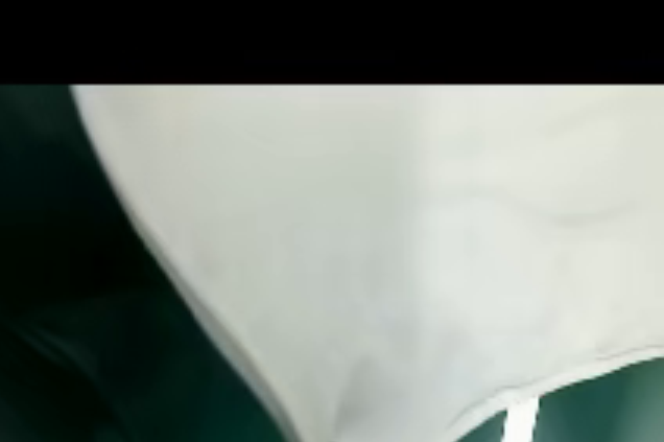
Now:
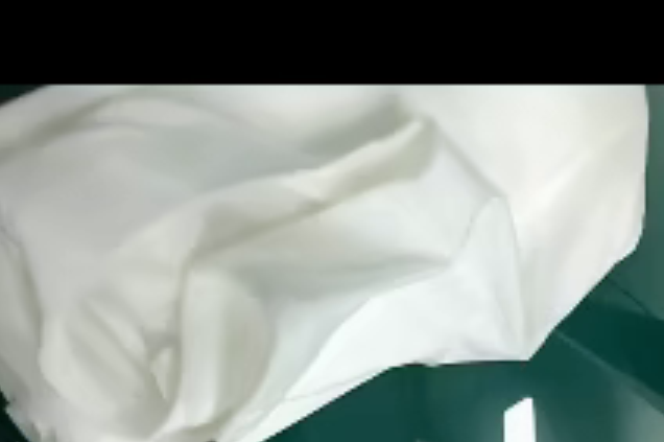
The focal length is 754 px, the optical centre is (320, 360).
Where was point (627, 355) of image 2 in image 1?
out of view
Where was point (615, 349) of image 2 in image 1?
out of view
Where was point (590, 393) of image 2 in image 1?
out of view
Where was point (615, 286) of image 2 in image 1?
out of view
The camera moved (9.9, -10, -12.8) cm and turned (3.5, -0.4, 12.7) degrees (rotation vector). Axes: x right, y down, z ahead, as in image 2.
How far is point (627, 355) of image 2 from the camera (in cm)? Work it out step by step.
Same point in image 1: out of view, so can't triangulate
Depth ≈ 51.7 cm
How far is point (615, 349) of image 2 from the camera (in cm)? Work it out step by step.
Same point in image 1: out of view, so can't triangulate
Depth ≈ 50.9 cm
